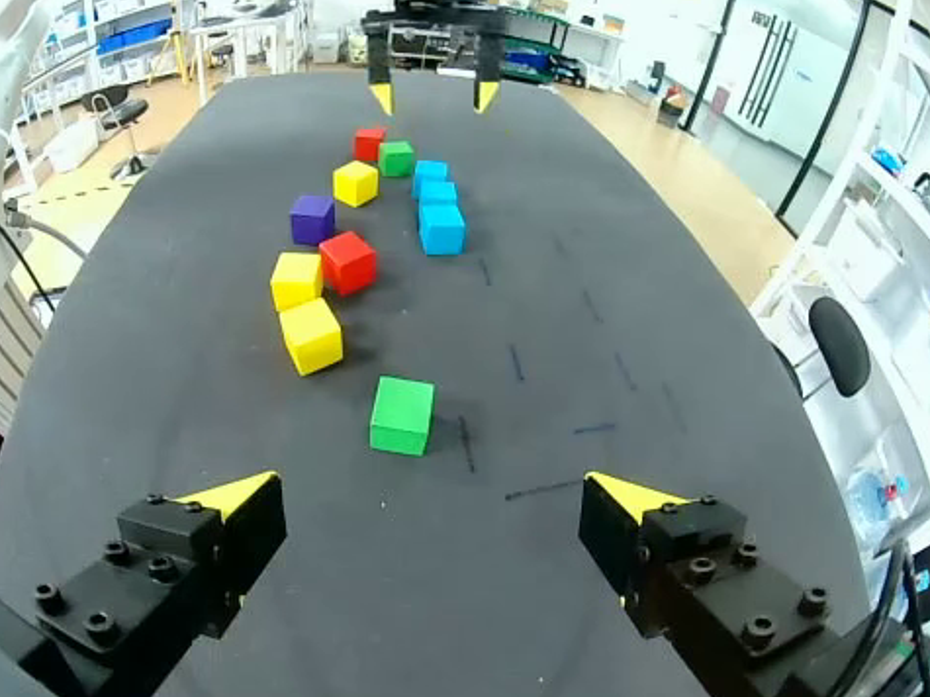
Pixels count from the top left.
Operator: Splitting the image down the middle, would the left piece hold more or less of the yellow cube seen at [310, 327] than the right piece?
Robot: more
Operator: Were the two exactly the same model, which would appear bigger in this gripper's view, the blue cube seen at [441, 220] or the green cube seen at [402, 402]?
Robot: the green cube
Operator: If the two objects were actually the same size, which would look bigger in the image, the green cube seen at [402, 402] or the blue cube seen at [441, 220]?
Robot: the green cube
